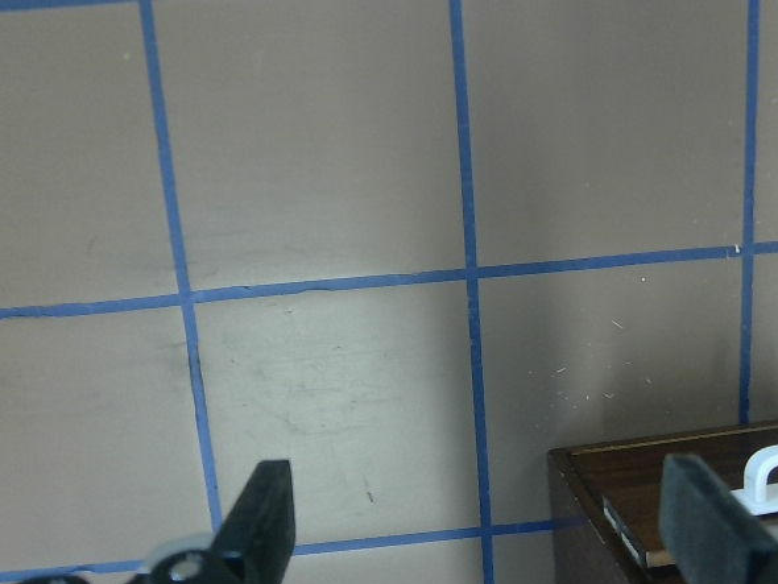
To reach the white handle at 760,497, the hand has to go right.
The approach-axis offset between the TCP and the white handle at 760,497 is 8.7 in.
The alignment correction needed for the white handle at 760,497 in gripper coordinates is 7.7 in right and 5.0 in down.
